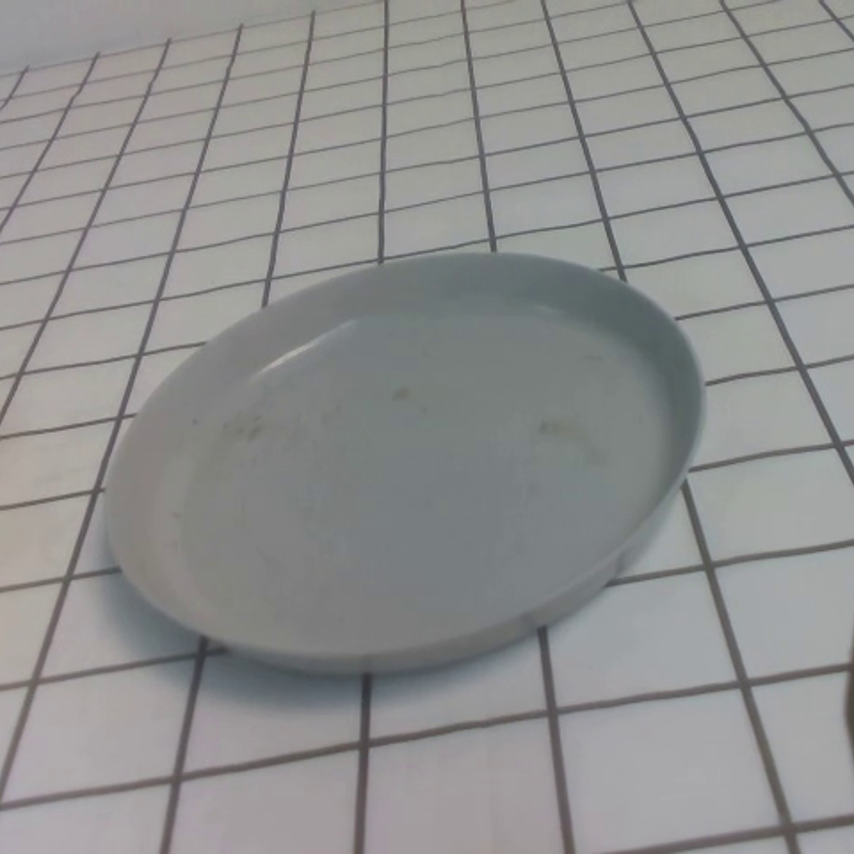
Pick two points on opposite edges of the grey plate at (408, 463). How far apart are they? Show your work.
Actual size ≈ 19.3 cm
Edge pixels: (109, 529), (702, 402)
Size in the image = √((702 − 109)² + (529 − 402)²) = 606 px
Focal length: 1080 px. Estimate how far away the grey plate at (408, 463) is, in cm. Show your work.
Depth = focal length × actual size / size in the image = 1080 × 19.3 / 606 = 34.4 cm
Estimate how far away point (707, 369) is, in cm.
38.6
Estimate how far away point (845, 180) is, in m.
0.470
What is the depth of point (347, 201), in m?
0.542
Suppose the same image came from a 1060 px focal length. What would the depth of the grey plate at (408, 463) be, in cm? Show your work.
Depth = focal length × actual size / size in the image = 1060 × 19.3 / 606 = 33.8 cm
